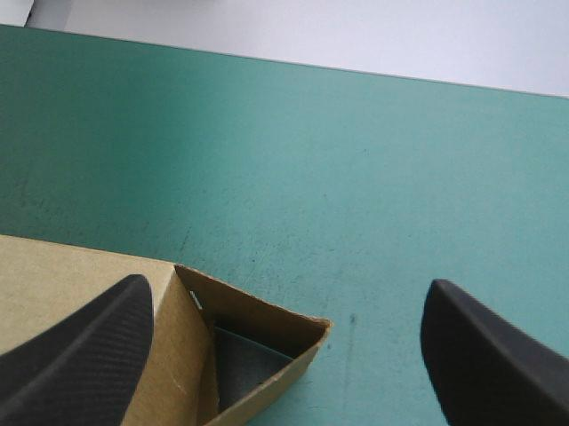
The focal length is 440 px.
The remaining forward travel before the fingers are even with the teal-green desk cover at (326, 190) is 0.40 m.
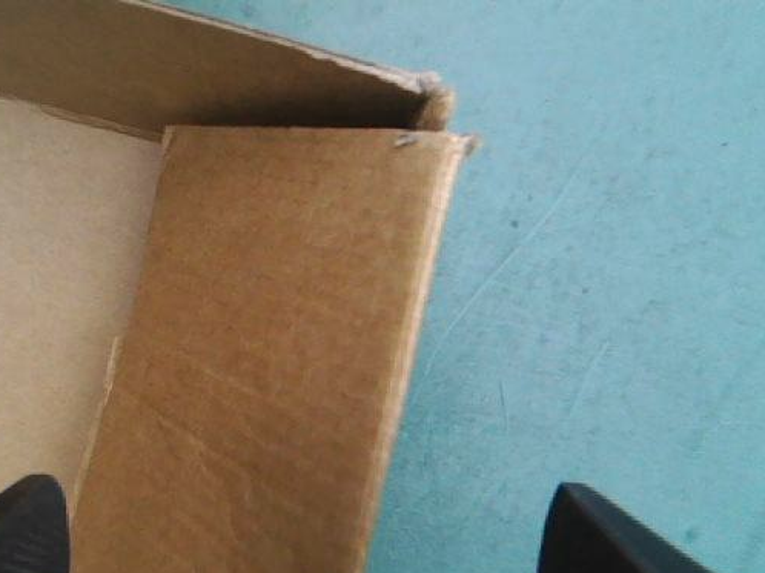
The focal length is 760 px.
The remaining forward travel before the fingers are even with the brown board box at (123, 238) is 0.13 m.
